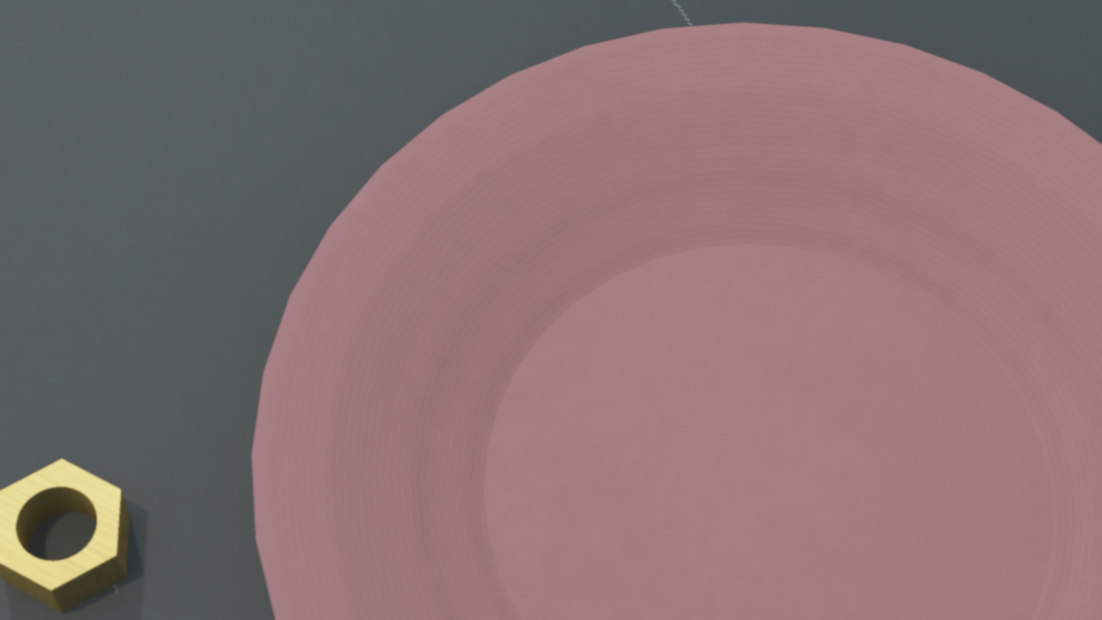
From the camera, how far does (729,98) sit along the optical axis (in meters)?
0.366

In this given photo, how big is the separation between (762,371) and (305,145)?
92 millimetres

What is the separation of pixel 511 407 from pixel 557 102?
54 mm

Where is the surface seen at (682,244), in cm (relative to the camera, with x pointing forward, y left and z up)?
(36.3, -2.3, 1.1)

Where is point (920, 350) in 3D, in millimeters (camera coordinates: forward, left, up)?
(355, -62, -7)

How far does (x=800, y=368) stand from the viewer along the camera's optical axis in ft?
1.158

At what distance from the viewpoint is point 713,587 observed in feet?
1.094

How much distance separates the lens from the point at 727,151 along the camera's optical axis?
365mm

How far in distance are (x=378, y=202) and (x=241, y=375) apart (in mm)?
37

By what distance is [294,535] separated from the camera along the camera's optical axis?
0.321 m

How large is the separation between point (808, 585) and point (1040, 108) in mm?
93

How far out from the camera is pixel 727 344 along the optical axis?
355 millimetres

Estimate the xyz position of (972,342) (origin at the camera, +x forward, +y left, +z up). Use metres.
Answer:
(0.356, -0.071, -0.005)

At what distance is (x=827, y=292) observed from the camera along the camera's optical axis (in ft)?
1.181

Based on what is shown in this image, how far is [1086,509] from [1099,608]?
1.8cm

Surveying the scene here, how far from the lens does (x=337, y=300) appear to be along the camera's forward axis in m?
0.341

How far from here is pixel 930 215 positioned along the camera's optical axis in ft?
1.186

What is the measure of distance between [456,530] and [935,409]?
83mm
